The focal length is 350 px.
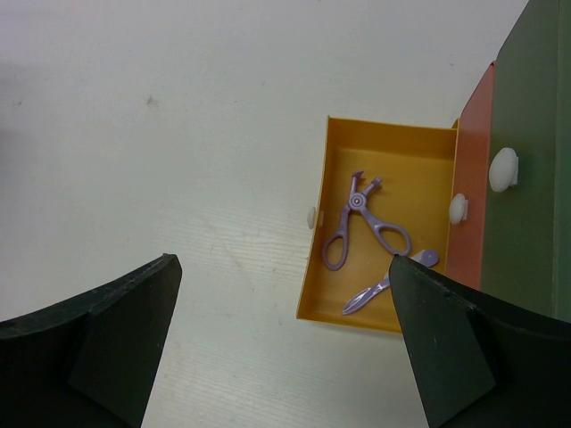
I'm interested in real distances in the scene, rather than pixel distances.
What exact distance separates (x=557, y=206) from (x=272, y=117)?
31.2cm

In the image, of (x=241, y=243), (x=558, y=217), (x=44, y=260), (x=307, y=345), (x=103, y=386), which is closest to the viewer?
(x=103, y=386)

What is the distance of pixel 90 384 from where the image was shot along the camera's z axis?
0.272 feet

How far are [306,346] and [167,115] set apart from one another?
0.305 m

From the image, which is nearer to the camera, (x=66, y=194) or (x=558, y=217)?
(x=558, y=217)

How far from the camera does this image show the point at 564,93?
13.6cm

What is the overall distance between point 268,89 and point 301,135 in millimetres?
71

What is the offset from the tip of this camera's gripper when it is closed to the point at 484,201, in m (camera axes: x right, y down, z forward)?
(0.115, -0.027, 0.049)

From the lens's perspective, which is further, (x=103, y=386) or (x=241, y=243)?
(x=241, y=243)

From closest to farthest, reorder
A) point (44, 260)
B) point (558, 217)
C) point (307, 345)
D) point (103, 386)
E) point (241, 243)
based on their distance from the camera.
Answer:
point (103, 386) < point (558, 217) < point (307, 345) < point (241, 243) < point (44, 260)

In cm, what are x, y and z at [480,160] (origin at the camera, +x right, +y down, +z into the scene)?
(12.3, -3.3, 21.7)

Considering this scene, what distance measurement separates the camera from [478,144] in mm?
223

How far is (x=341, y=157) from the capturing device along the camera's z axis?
368 mm

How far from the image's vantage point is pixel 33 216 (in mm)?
415

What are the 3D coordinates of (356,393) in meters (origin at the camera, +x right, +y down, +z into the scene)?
(0.067, 0.165, 0.317)

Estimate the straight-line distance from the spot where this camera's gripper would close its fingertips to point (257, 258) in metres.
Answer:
0.216

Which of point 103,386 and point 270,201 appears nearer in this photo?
point 103,386

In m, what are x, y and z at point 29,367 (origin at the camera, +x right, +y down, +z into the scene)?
(-0.046, 0.029, 0.064)

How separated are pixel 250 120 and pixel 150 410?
0.319 metres

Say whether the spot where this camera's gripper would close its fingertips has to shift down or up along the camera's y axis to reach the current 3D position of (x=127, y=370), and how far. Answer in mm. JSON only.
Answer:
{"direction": "down", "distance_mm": 25}

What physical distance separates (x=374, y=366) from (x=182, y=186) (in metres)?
0.270

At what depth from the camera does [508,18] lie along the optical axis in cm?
38.3

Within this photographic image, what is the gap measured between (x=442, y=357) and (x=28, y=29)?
25.14 inches

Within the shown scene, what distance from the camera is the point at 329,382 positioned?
323 millimetres

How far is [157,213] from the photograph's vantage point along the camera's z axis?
0.391 meters

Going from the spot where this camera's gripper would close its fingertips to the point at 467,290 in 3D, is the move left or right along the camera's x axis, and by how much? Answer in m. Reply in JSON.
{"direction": "right", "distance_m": 0.052}

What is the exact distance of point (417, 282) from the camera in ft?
0.379
